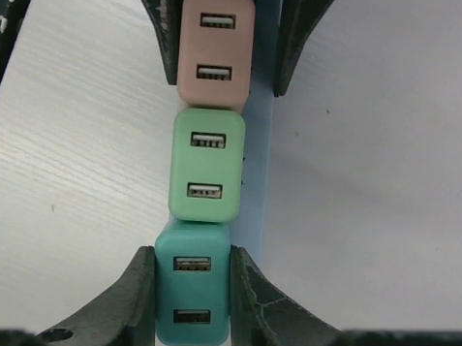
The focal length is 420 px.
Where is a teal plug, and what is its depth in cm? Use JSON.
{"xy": [191, 243], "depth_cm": 13.4}
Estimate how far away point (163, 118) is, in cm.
23.0
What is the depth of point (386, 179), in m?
0.232
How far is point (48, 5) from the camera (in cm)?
22.4
